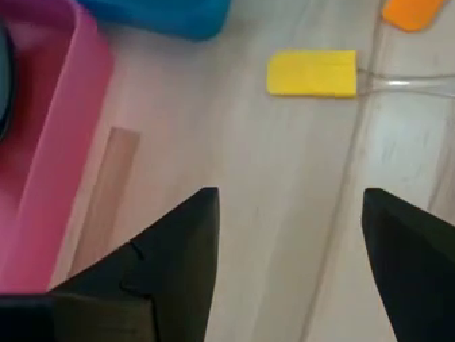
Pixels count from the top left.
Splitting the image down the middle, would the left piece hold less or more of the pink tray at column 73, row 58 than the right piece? More
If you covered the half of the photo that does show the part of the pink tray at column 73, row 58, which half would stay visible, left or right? Right
